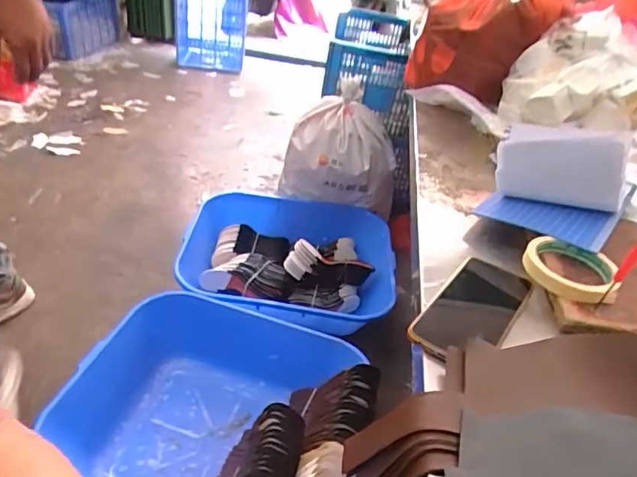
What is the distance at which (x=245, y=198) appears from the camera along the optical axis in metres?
1.697

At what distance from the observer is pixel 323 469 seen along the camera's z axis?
33.06 inches

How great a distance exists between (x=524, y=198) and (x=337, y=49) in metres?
1.210

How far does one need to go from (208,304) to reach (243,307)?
0.089m

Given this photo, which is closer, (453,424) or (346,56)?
(453,424)

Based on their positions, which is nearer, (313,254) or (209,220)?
(313,254)

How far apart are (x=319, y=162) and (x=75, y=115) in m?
1.450

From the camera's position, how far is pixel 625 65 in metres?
0.835

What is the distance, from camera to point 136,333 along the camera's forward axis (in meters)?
1.204

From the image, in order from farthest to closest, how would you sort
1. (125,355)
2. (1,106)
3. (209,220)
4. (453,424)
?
(1,106) → (209,220) → (125,355) → (453,424)

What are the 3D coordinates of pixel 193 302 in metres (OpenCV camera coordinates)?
(-0.320, 0.164, 1.248)

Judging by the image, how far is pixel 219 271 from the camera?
1.441 metres

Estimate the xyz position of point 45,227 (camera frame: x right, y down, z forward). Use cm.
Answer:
(-95.9, -3.8, 168.9)

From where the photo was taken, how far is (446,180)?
0.733m

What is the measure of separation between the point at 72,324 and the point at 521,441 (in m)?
1.363

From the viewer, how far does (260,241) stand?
5.312 ft

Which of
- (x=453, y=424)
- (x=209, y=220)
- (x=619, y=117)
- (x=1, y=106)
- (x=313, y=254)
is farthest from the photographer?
(x=1, y=106)

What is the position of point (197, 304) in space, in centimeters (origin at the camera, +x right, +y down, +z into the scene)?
(-31.0, 16.9, 124.6)

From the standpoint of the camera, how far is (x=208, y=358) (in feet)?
4.029

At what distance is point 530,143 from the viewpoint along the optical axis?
60.2cm

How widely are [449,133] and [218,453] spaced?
2.747ft

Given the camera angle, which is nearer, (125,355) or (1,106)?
(125,355)

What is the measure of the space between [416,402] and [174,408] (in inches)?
36.39
